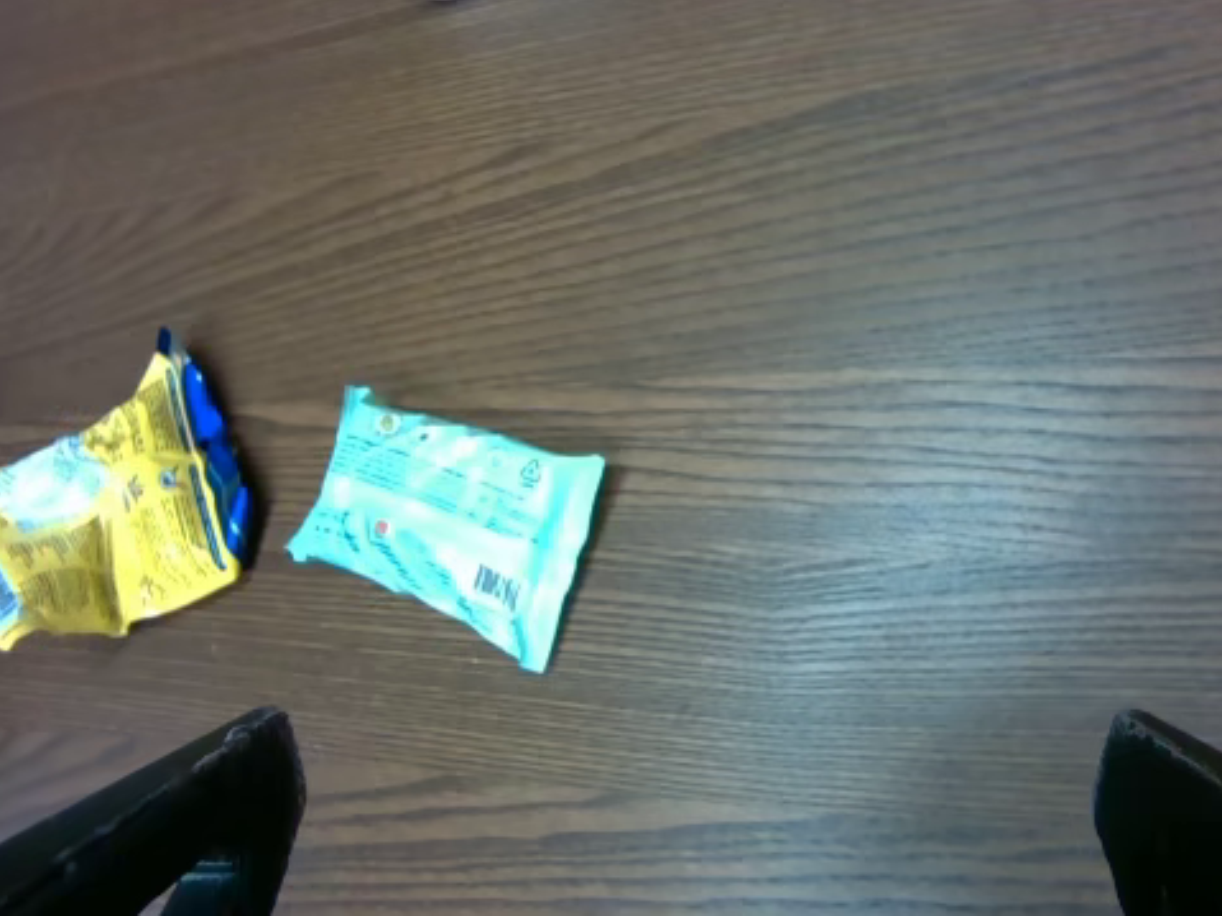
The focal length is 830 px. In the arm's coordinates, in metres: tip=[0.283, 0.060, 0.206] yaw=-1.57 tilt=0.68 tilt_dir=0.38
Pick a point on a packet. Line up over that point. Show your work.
Packet: at (455, 509)
Where the gripper would land: (868, 661)
Error right in the picture ≈ -0.161 m
Error up in the picture ≈ 0.058 m
Picture right, in the arm's axes = (cos(yaw), sin(yaw)) = (cos(-1.57), sin(-1.57)) = (0.001, -1.000)
Picture up, in the arm's axes = (-sin(yaw), cos(yaw)) = (1.000, 0.001)
Move = error right * picture right + error up * picture up = -0.161 * (0.001, -1.000) + 0.058 * (1.000, 0.001) = (0.058, 0.161) m
New position = tip + move = (0.283, 0.060) + (0.058, 0.161) = (0.341, 0.221) m
Length of the move = sqrt(0.058^2 + 0.161^2) = 0.171 m
Lined up to begin with (within 0.02 m)? 0.171 >= 0.02, so no
